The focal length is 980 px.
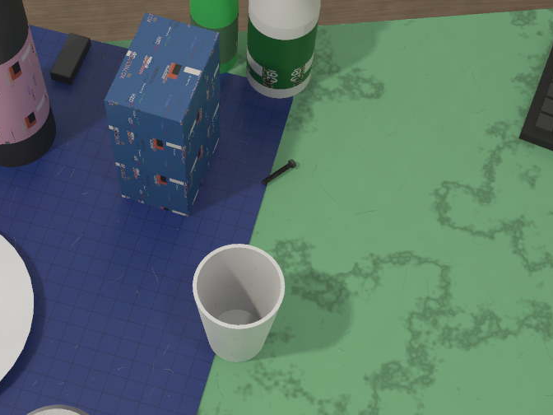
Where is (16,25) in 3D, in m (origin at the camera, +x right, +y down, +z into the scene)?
(-0.200, -0.140, 0.745)

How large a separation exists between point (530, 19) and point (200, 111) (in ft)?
1.313

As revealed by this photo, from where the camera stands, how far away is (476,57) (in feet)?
3.205

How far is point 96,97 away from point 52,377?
10.95 inches

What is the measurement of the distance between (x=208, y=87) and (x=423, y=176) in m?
0.233

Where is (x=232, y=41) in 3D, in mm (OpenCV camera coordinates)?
(-41, -156, 916)

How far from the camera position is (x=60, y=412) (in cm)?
67.5

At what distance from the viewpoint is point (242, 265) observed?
0.770 metres

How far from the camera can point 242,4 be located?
180.6cm

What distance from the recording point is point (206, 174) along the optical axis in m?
0.896

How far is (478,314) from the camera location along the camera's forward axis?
84.7 cm

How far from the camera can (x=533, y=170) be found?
36.15 inches

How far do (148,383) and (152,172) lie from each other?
17.5 cm

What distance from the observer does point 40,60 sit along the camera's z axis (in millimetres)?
946

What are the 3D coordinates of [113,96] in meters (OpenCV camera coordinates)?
(-0.125, -0.085, 0.744)

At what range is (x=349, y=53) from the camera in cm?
97.1
